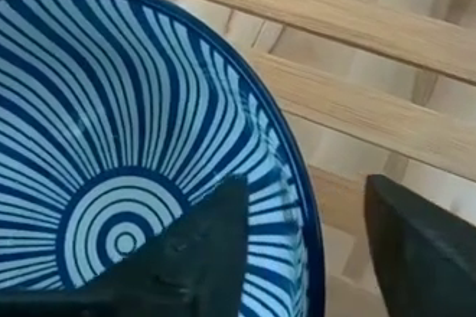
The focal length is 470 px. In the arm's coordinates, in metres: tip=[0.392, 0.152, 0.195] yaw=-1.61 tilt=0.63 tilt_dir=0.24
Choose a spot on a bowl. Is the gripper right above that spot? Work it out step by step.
Bowl: pixel (273, 226)
Spot straight below the gripper: (308, 193)
Offset right in the image ≈ -0.010 m
Offset up in the image ≈ -0.007 m
Image right, in the arm's axes = (cos(yaw), sin(yaw)) = (cos(-1.61), sin(-1.61)) = (-0.039, -0.999)
Image up, in the arm's axes = (-sin(yaw), cos(yaw)) = (0.999, -0.039)
Move = offset right × image right + offset up × image up = -0.010 × (-0.039, -0.999) + (-0.007) × (0.999, -0.039) = (-0.007, 0.010) m
New position = tip + move = (0.392, 0.152) + (-0.007, 0.010) = (0.385, 0.162) m
Distance to move = √((-0.007)² + 0.010²) = 0.012 m
Lined up (within 0.02 m)? 0.012 < 0.02, so yes
